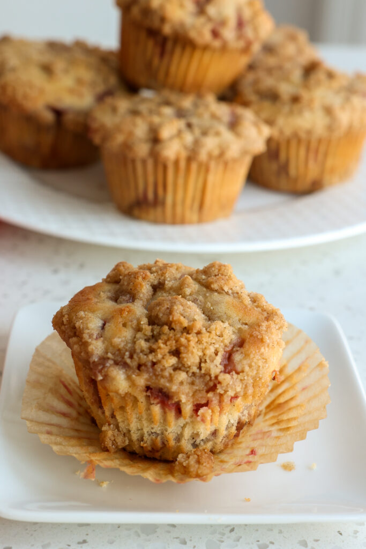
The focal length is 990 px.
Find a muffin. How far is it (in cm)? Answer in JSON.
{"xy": [171, 357], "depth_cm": 34.3}
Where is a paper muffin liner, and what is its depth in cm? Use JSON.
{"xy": [243, 454], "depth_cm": 35.9}
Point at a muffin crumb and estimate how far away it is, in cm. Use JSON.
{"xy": [195, 464], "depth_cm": 34.4}
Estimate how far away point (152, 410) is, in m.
0.346
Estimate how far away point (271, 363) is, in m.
0.357
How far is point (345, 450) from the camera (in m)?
0.362
